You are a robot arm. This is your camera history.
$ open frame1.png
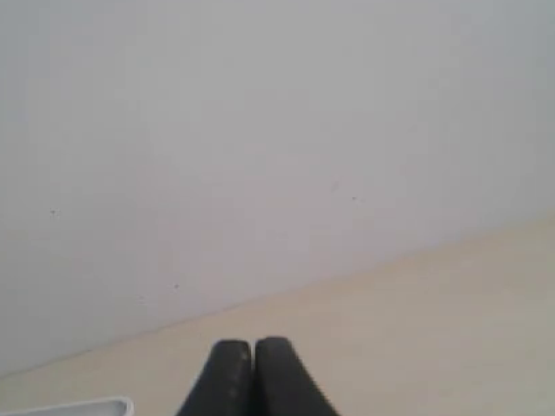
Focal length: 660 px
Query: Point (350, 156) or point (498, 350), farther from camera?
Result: Point (350, 156).
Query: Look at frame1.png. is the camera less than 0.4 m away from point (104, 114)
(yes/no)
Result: No.
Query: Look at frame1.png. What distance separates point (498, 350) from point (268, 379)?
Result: About 0.459 m.
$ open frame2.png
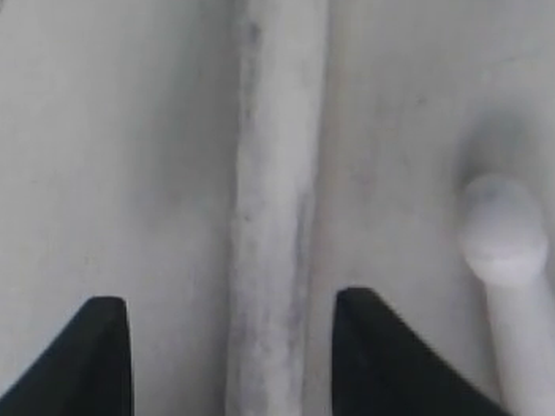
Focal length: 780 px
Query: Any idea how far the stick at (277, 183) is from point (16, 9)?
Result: About 0.051 m.
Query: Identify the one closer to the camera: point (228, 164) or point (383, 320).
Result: Point (383, 320).
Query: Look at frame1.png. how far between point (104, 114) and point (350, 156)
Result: About 0.245 m.
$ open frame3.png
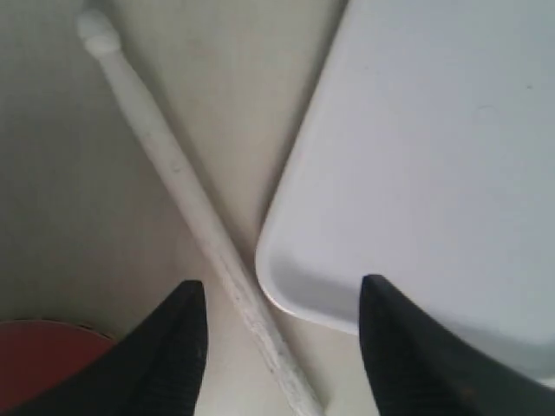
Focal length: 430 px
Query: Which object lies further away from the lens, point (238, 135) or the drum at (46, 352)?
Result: Point (238, 135).
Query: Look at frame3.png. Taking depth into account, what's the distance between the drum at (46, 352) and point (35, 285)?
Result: About 0.047 m.
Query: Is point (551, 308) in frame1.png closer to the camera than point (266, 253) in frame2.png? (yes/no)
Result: No.
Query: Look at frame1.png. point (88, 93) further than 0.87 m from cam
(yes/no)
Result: No.
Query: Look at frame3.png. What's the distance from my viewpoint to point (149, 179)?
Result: About 0.191 m.
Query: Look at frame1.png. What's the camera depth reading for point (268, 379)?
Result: About 0.099 m.
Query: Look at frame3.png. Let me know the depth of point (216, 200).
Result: About 0.197 m.
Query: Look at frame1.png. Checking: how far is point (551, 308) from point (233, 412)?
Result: About 0.516 m.
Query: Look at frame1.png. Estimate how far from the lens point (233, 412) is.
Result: About 0.090 m.
